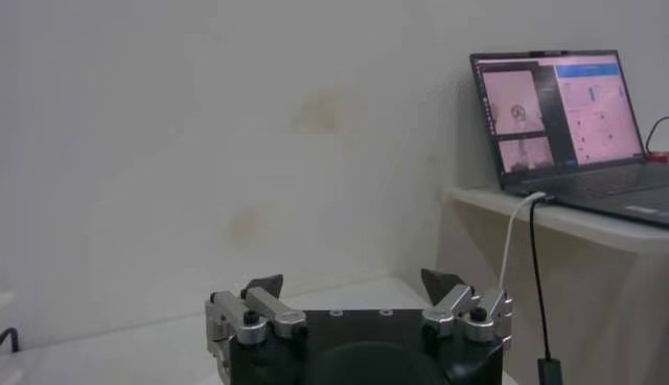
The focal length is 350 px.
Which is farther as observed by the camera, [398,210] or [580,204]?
[398,210]

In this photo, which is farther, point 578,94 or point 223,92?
point 578,94

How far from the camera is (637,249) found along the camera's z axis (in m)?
0.367

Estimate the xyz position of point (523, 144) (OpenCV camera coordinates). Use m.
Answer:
(0.348, -0.101, 0.640)

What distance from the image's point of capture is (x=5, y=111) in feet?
1.538

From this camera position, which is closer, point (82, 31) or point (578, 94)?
point (82, 31)

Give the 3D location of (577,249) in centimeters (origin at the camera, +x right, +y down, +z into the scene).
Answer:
(44.5, 9.3, 63.2)

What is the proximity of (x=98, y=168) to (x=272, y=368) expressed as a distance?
0.519 meters

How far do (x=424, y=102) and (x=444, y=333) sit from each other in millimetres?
576

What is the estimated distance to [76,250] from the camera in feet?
1.709

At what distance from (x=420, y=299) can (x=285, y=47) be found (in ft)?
1.570

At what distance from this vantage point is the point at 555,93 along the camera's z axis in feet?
2.241

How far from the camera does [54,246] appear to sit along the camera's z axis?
0.511 metres

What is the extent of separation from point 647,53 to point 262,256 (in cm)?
99.4

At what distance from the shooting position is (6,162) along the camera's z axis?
479 mm

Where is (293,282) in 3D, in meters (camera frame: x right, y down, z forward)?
(-0.081, 0.154, 0.635)

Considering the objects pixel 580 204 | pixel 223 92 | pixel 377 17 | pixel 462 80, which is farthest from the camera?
pixel 462 80

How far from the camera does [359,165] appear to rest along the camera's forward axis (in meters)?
0.636

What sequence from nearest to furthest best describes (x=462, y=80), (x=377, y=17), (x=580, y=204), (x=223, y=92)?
(x=580, y=204) < (x=223, y=92) < (x=377, y=17) < (x=462, y=80)

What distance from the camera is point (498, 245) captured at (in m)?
0.760

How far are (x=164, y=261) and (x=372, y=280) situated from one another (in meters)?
0.374

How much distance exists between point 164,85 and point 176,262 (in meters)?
0.281

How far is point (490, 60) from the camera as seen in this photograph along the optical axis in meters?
0.655
